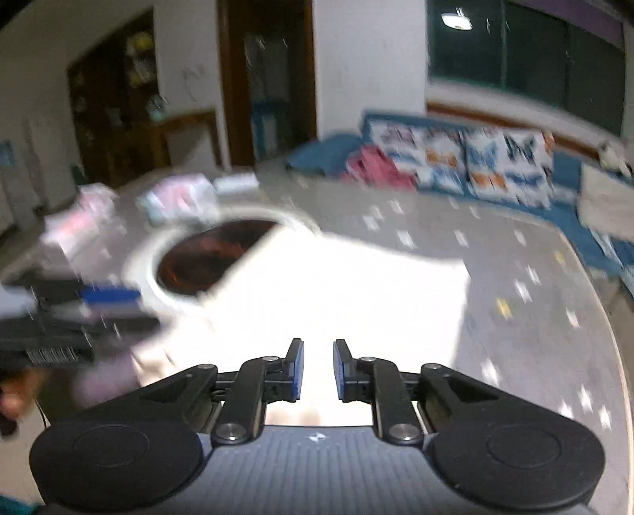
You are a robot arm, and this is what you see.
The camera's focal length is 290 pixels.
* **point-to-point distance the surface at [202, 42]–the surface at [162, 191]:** 7.9 feet
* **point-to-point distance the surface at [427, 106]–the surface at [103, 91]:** 13.3 feet
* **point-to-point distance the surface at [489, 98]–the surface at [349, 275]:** 7.8 feet
